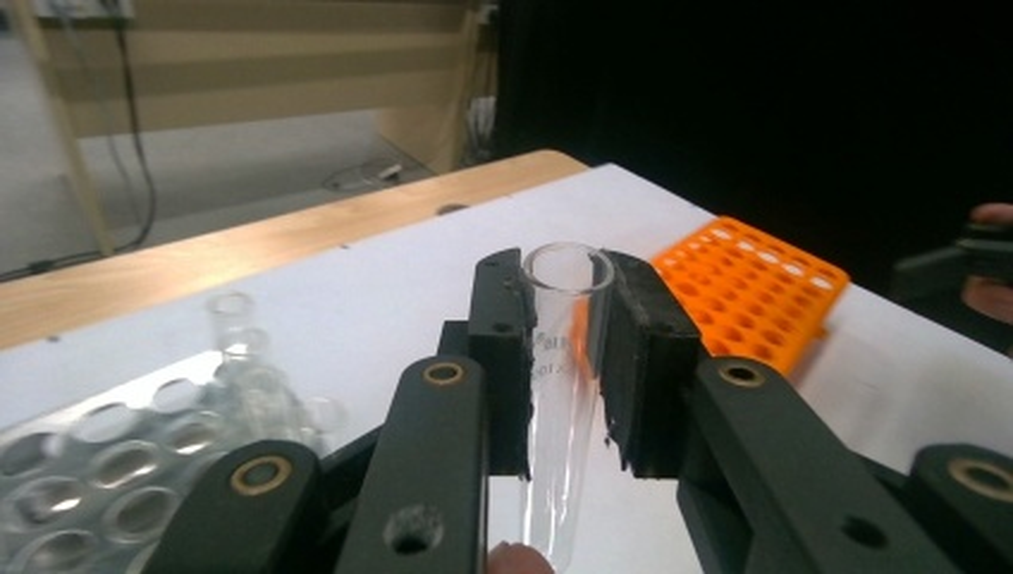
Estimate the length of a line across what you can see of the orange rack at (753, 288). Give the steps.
Physical size ≈ 12.9 cm
Opposite edges: (658, 255), (822, 332)
Size in the image = √((822 - 658)² + (332 - 255)²) = 181 px
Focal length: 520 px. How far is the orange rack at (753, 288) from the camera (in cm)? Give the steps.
Distance from the camera = focal length · physical size / size in the image = 520 · 12.9 / 181 = 37.1 cm
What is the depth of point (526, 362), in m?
0.087
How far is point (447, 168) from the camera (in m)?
2.015
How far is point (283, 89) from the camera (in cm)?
148.0
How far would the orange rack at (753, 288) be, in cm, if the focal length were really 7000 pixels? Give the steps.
Distance from the camera = focal length · physical size / size in the image = 7000 · 12.9 / 181 = 498.9 cm
